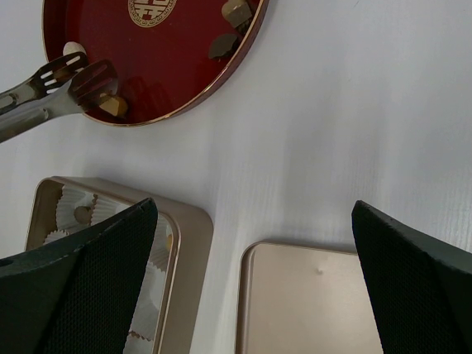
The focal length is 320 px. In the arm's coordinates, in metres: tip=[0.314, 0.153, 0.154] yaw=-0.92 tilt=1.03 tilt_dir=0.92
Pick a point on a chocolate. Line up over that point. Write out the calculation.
Chocolate: at (236, 8)
Going straight down, the gripper lands at: (321, 206)
Offset right in the picture ≈ -0.070 m
Offset up in the picture ≈ 0.180 m
Picture right, in the arm's axes = (cos(yaw), sin(yaw)) = (cos(-0.92), sin(-0.92)) = (0.606, -0.796)
Picture up, in the arm's axes = (-sin(yaw), cos(yaw)) = (0.796, 0.606)
Move = offset right × picture right + offset up × picture up = -0.070 × (0.606, -0.796) + 0.180 × (0.796, 0.606) = (0.101, 0.165) m
New position = tip + move = (0.314, 0.153) + (0.101, 0.165) = (0.415, 0.318) m
Distance to move = √(0.101² + 0.165²) = 0.193 m
Lined up to begin with (within 0.02 m)? 0.193 ≥ 0.02, so no
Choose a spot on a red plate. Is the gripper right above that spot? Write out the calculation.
Red plate: at (159, 62)
Going straight down, the gripper lands at: (321, 206)
Offset right in the picture ≈ -0.170 m
Offset up in the picture ≈ 0.152 m
Picture right, in the arm's axes = (cos(yaw), sin(yaw)) = (cos(-0.92), sin(-0.92)) = (0.606, -0.796)
Picture up, in the arm's axes = (-sin(yaw), cos(yaw)) = (0.796, 0.606)
Move = offset right × picture right + offset up × picture up = -0.170 × (0.606, -0.796) + 0.152 × (0.796, 0.606) = (0.018, 0.227) m
New position = tip + move = (0.314, 0.153) + (0.018, 0.227) = (0.332, 0.380) m
Distance to move = √(0.018² + 0.227²) = 0.228 m
Lined up (within 0.02 m)? 0.228 ≥ 0.02, so no
